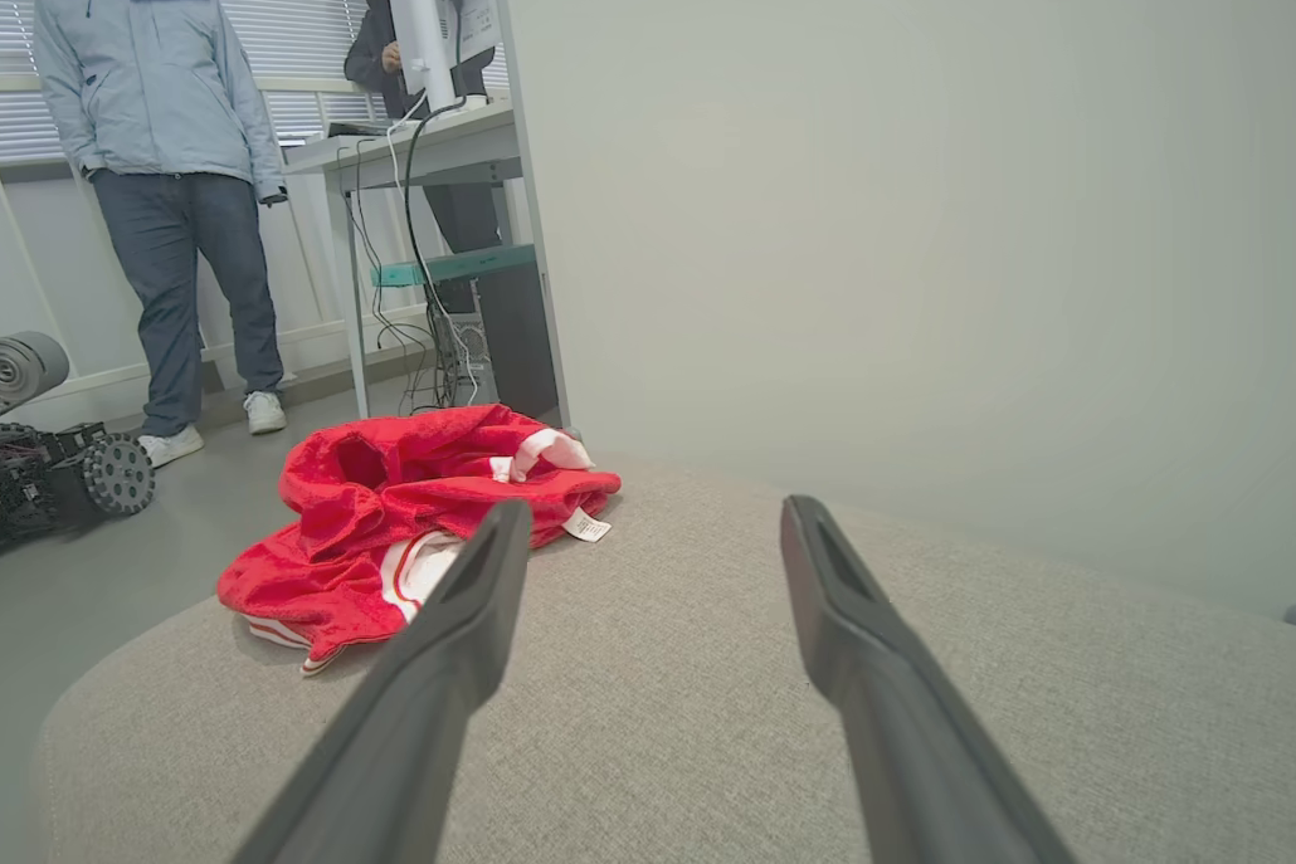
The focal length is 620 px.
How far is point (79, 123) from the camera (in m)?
1.71
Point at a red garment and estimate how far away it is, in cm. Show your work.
Pixel: (393, 478)
Edge pixels: (229, 606), (541, 423)
Size in the image = sqrt((541 - 229)**2 + (606 - 423)**2) = 362 px
Real size ~ 23.3 cm
Distance = focal length * real size / size in the image = 620 * 23.3 / 362 = 39.9 cm
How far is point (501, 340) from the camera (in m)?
1.81
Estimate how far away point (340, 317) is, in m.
2.72
